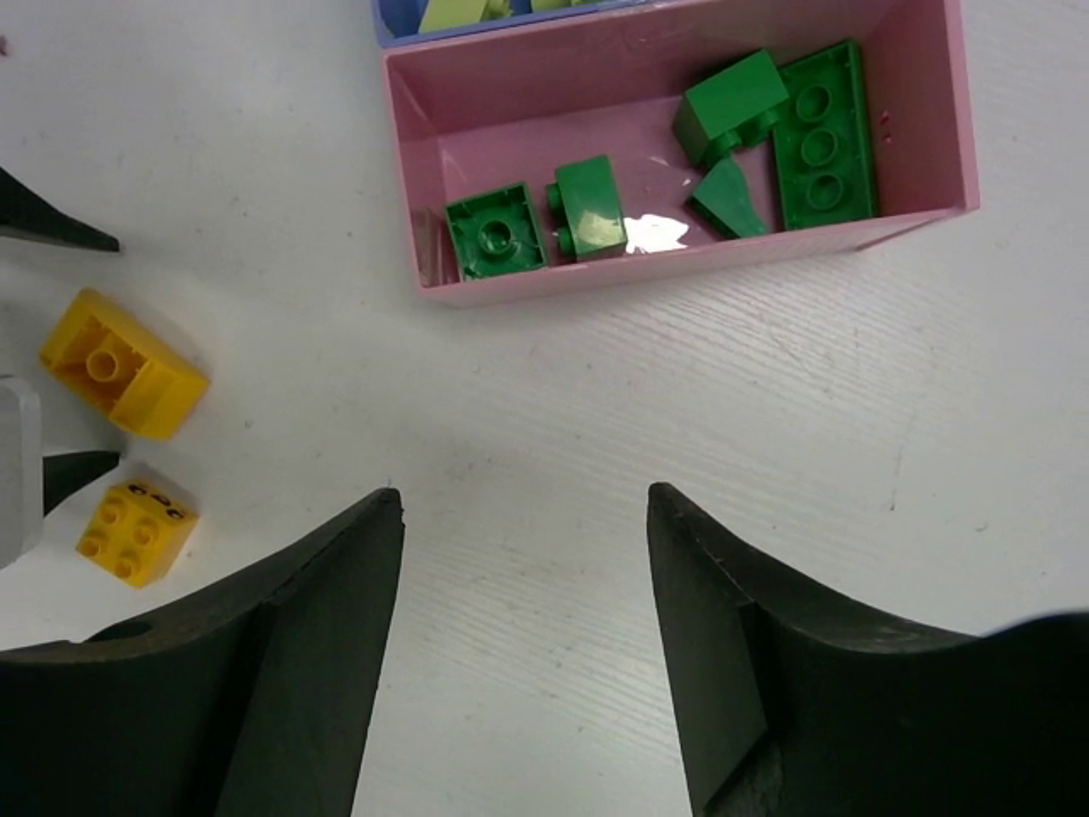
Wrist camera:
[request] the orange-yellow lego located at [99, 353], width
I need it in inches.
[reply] Looks like 1.4in.
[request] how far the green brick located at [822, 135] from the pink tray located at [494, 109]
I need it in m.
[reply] About 0.121m, straight-line.
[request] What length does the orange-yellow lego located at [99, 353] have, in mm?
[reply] It's about 60mm long.
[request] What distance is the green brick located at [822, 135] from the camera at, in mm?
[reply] Looks like 245mm.
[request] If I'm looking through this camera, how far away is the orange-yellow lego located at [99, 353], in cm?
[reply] Estimated at 26.5cm.
